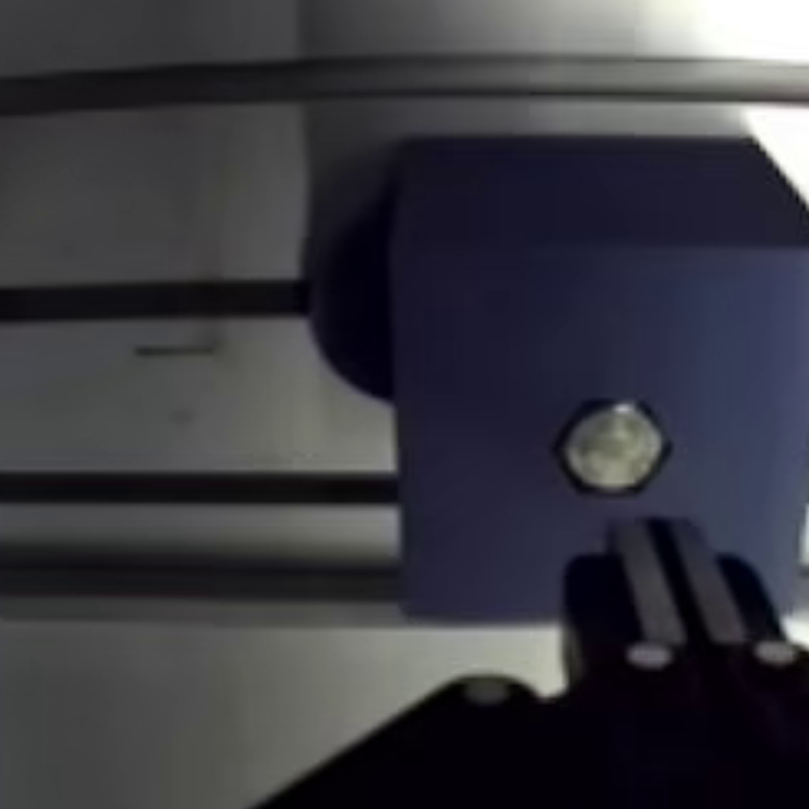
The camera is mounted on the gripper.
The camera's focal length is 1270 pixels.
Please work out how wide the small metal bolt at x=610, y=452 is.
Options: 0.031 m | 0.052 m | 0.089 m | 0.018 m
0.018 m
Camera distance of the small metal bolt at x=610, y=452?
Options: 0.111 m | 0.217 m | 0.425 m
0.217 m
